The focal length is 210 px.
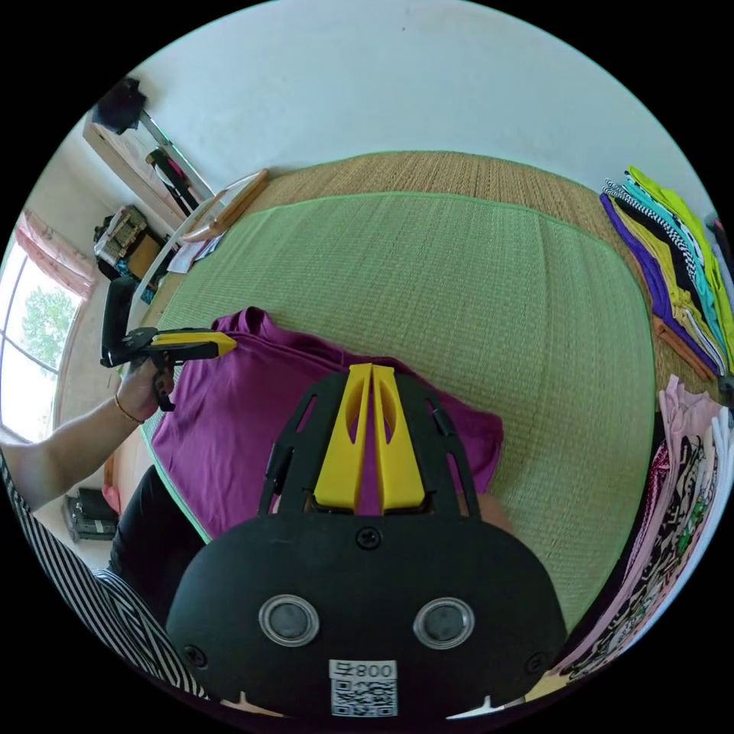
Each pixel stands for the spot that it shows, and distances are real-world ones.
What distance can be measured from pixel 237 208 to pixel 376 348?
3.237 ft

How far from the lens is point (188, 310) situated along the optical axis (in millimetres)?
572

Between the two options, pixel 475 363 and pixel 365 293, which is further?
pixel 365 293

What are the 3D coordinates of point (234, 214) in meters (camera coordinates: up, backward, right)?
(0.711, -0.682, -0.607)

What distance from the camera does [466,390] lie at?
0.28m

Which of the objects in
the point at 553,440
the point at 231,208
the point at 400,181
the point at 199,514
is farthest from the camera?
the point at 231,208

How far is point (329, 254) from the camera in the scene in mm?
437

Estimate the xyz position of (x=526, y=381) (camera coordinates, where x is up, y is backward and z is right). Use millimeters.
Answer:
(-10, -260, 224)

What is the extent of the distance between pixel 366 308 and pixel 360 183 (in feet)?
1.66

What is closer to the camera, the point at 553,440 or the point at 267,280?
the point at 553,440

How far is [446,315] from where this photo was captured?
323 millimetres

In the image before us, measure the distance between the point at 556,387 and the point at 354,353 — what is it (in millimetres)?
319

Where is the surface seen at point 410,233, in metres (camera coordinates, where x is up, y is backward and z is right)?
(0.298, -0.395, 0.086)

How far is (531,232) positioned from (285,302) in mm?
558

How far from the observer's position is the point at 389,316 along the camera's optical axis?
1.146 ft

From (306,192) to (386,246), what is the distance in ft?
1.67

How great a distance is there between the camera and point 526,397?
254 mm

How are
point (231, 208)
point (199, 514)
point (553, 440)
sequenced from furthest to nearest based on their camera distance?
point (231, 208) → point (199, 514) → point (553, 440)

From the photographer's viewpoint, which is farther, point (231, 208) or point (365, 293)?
point (231, 208)

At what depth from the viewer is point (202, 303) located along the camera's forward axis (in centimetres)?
55.0

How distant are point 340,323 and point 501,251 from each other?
34.3 cm

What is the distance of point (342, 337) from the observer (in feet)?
1.18

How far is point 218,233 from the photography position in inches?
26.86
